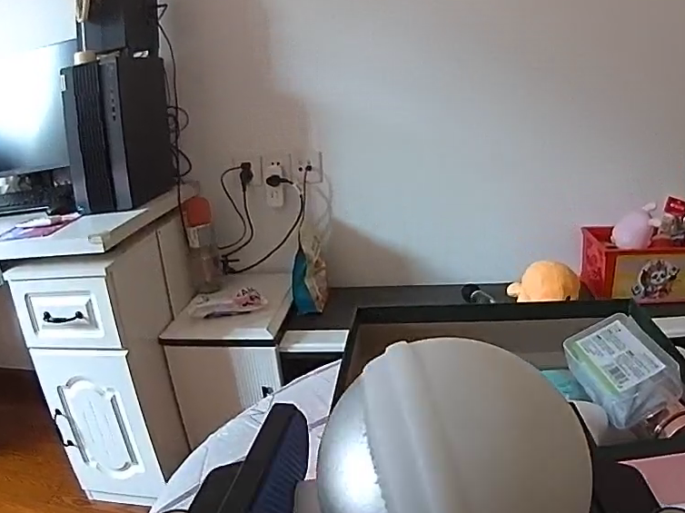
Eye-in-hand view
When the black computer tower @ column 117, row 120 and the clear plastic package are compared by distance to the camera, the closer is the clear plastic package.
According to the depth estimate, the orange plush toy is 130.7 cm from the camera.
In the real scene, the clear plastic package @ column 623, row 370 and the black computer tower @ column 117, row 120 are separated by 118.5 cm, point to point.
